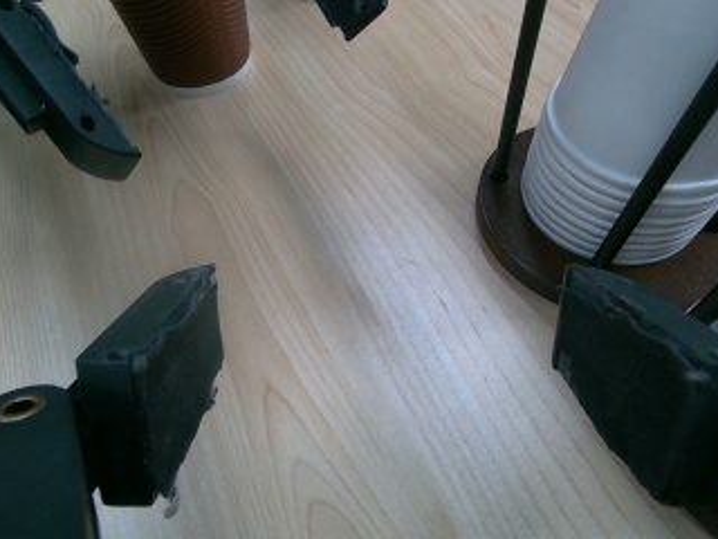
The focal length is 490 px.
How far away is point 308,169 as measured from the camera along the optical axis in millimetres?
256

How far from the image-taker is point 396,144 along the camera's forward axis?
0.263 meters

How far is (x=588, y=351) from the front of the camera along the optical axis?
8.8 cm

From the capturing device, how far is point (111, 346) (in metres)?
0.066

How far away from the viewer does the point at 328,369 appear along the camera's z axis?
0.195 meters

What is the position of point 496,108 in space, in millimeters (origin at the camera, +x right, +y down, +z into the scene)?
(77, -90, 274)

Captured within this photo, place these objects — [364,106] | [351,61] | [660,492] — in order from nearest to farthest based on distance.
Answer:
[660,492], [364,106], [351,61]

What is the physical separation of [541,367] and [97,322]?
189mm

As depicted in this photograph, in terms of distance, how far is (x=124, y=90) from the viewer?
0.302 meters

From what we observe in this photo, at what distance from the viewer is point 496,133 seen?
0.865ft

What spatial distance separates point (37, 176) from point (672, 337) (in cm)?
30.2

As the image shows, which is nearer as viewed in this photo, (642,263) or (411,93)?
(642,263)

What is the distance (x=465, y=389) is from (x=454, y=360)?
1.2 cm

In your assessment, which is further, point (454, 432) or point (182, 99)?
point (182, 99)

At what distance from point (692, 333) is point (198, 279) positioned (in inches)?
3.12

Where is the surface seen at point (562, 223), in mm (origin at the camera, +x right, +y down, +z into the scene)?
(82, -19, 197)

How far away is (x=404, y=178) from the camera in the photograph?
0.816 feet

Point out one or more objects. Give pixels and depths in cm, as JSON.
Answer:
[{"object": "white cups", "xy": [658, 124], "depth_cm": 14.9}]
